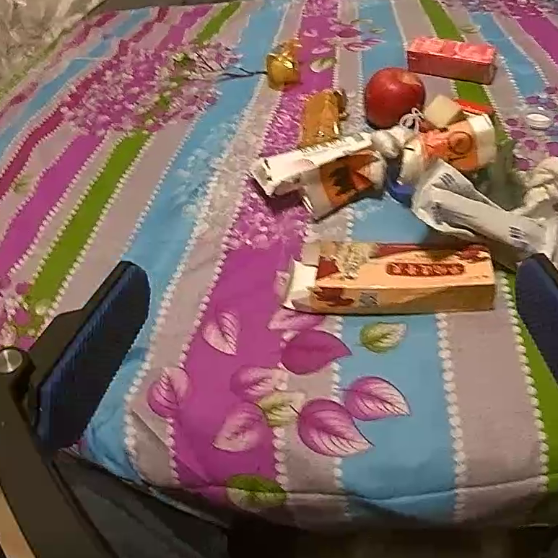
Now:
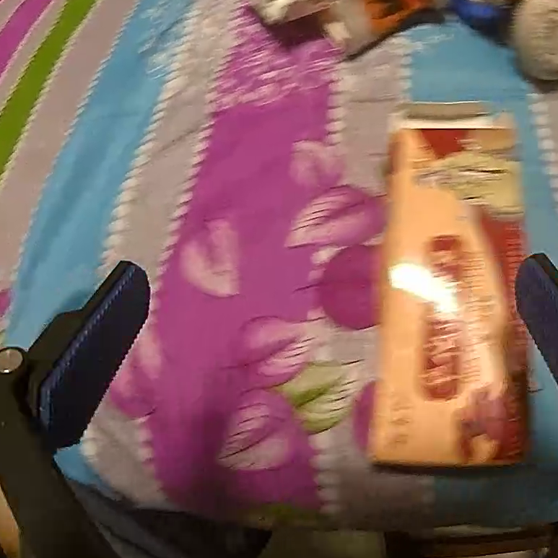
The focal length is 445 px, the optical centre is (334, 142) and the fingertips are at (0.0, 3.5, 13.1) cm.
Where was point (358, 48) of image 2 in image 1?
[321, 215]
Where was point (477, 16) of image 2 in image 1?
[400, 194]
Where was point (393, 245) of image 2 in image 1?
[323, 325]
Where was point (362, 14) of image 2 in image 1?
[324, 193]
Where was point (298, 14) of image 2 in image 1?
[284, 191]
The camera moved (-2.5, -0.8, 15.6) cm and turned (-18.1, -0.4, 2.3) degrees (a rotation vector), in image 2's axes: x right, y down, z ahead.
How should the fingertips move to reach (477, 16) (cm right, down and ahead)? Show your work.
In image 1: (400, 194)
Lens distortion: too large to triangulate
Depth by eye ≈ 27.2 cm
Right of the camera ≈ 9.4 cm
Down from the camera ≈ -8.2 cm
Offset = (right, down, depth) − fingertips = (9.4, -8.2, 27.2) − (0.0, 3.5, 13.1) = (9.4, -11.7, 14.1) cm
Would the fingertips close on that exact spot? no
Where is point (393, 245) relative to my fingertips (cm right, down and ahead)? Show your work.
In image 1: (323, 325)
Lens distortion: too large to triangulate
Depth by eye ≈ 16.3 cm
Right of the camera = (x − centre x) × depth ÷ focal length = (393 − 334) × 16.3 ÷ 445 = 2.2 cm
Down from the camera = (y − centre y) × depth ÷ focal length = (245 − 142) × 16.3 ÷ 445 = 3.8 cm
Offset = (right, down, depth) − fingertips = (2.2, 3.8, 16.3) − (0.0, 3.5, 13.1) = (2.2, 0.3, 3.2) cm
Would the fingertips close on that exact spot? no
